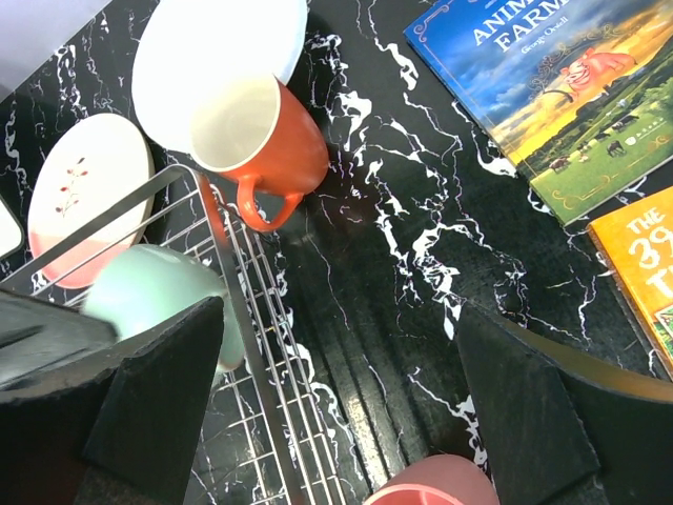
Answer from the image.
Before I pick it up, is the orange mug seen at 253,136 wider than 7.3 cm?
yes
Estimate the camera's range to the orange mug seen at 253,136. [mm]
Looks like 323 mm.
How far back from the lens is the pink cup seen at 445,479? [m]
Around 0.213 m.
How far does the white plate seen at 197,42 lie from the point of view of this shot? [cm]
That's 43.1 cm.
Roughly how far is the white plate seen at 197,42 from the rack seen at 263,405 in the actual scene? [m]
Roughly 0.385 m in a straight line.
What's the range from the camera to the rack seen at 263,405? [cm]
The rack seen at 263,405 sits about 22.8 cm away.
